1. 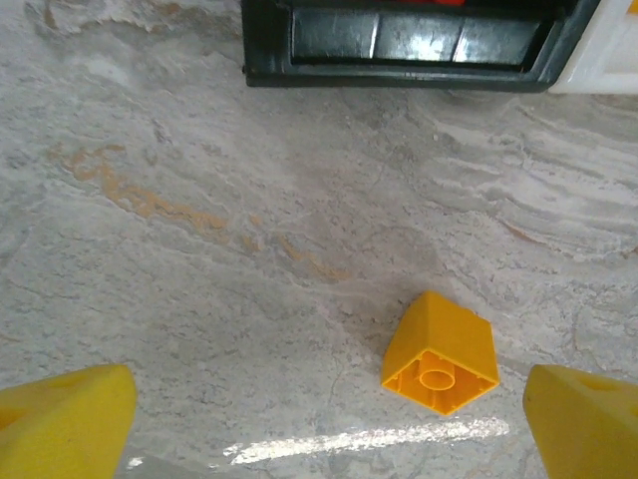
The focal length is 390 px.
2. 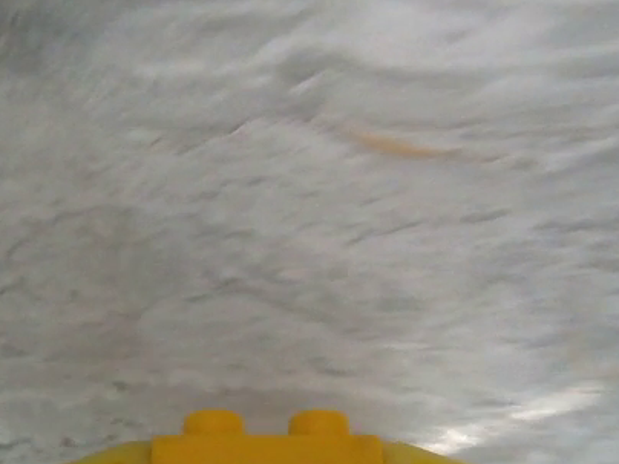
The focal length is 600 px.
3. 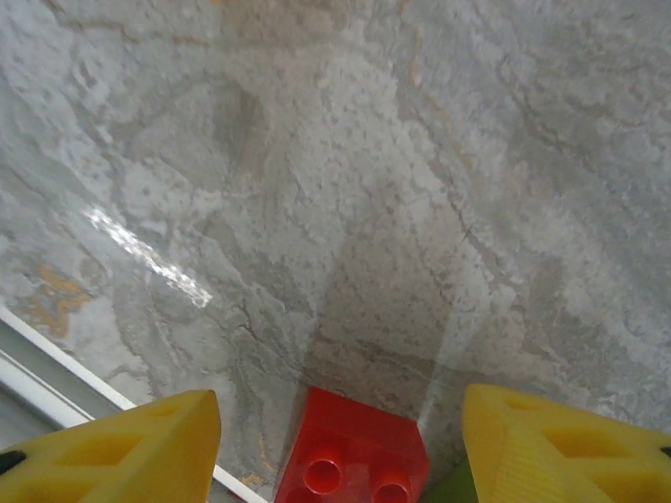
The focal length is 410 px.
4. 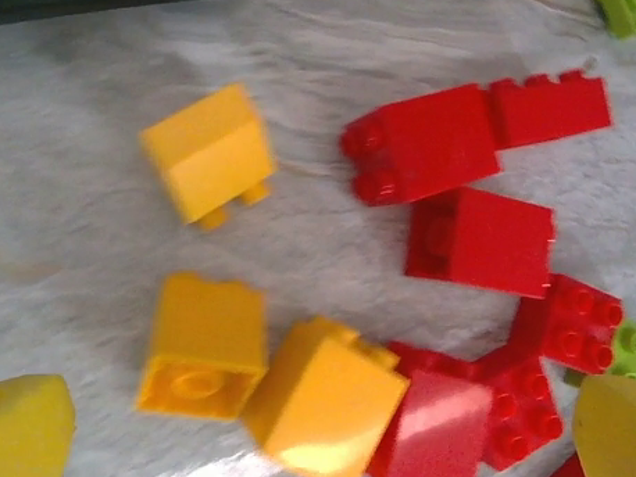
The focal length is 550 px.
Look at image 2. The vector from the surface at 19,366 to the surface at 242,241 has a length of 5 centimeters.
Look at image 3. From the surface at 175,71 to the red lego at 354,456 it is 10 centimeters.
